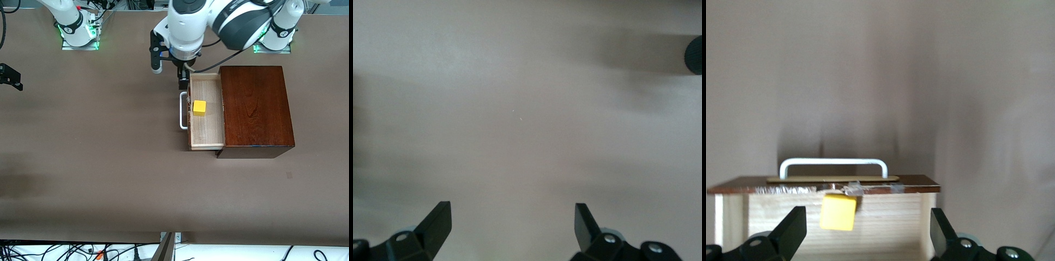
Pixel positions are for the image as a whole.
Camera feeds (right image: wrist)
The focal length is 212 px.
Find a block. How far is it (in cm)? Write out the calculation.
Pixel: (838, 212)
Edge pixels: (820, 210), (855, 214)
Apparent size = √((855 − 820)² + (214 − 210)²) = 35 px
Real size ≈ 5.3 cm
Distance = focal length × real size ÷ apparent size = 212 × 5.3 ÷ 35 = 32.1 cm
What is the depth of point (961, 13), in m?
0.494
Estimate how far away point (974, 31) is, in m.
0.501
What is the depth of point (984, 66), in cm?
51.0
